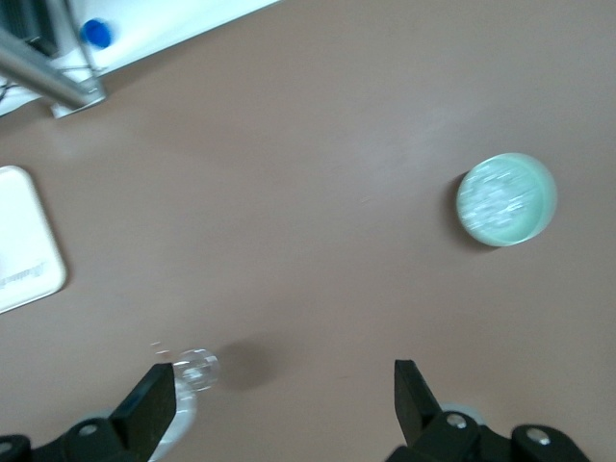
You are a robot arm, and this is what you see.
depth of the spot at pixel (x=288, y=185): 61.1 centimetres
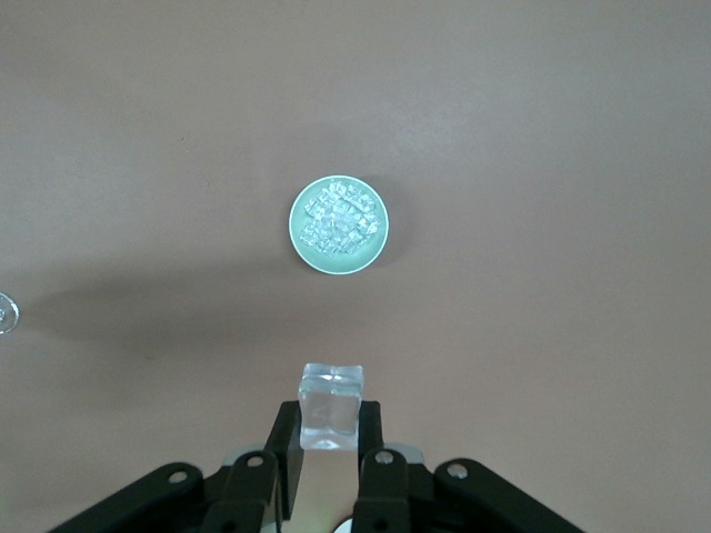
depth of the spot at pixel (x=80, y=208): 63.4 centimetres
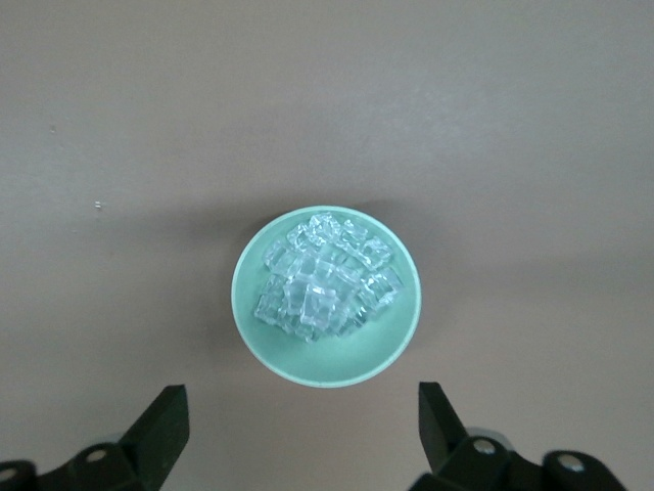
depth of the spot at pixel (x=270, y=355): 29.5 centimetres
